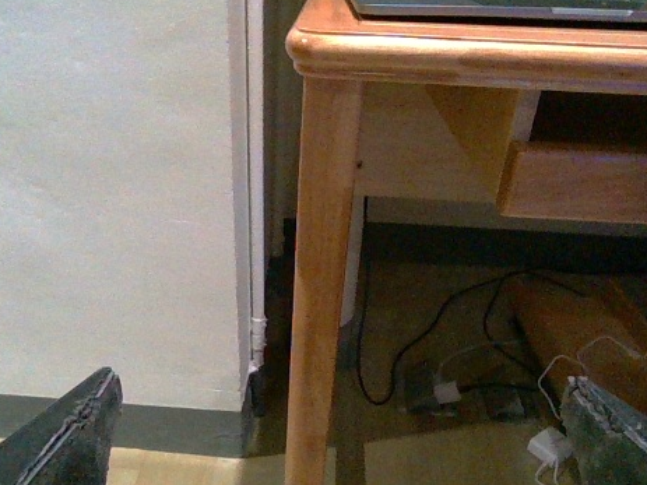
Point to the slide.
I can't tell, because I don't see any slide.

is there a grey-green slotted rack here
no

